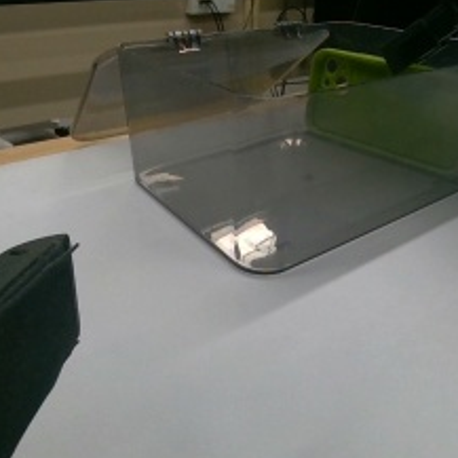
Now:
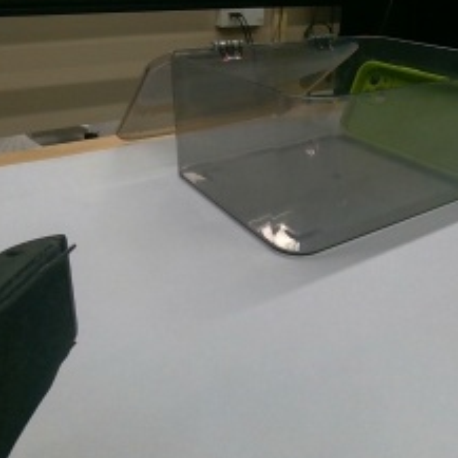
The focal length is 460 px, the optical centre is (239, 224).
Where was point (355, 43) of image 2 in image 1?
[326, 29]
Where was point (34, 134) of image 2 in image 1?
[2, 130]
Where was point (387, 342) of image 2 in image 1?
[367, 378]
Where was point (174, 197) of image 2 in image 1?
[129, 206]
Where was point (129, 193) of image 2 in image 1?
[80, 203]
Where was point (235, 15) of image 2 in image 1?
[205, 2]
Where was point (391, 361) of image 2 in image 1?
[372, 402]
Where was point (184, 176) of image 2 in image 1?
[140, 182]
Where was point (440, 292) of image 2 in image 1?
[424, 310]
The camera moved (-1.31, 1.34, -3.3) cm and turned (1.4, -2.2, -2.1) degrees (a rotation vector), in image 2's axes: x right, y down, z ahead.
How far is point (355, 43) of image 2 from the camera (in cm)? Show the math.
Match in image 1: (326, 29)
Lens distortion: small
Corrected for the turn = (326, 29) rotated by (-1.4, 2.2, 2.1) degrees = (350, 44)
Parallax in x = 350 - 355 = -5 px, too small to triangulate
Depth by eye: about 44.6 cm
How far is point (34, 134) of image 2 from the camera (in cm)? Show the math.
Match in image 1: (2, 130)
Lens distortion: small
Corrected for the turn = (2, 130) rotated by (-1.4, 2.2, 2.1) degrees = (28, 135)
Parallax in x = 28 - 34 = -6 px, too small to triangulate
Depth by eye: about 137.2 cm
